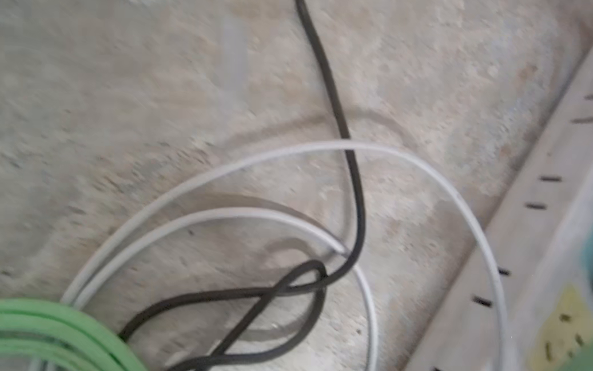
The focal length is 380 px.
Prompt: Could you estimate how far pixel (23, 156) is from the camera? Answer in a sentence.
Response: Pixel (23, 156) lies at roughly 8.7 cm from the camera.

Prompt: Say whether pixel (341, 135) is located less than 22 cm from the camera that shot this.
Response: Yes.

Prompt: How far is pixel (102, 3) from where the picture was taken? Answer in a sentence.
Response: Pixel (102, 3) appears at a camera distance of 9.4 cm.

Prompt: Tell me which of pixel (378, 68) and pixel (75, 243) is more distant from the lens. Answer in a sentence.
Response: Between pixel (378, 68) and pixel (75, 243), the more distant from the lens is pixel (378, 68).

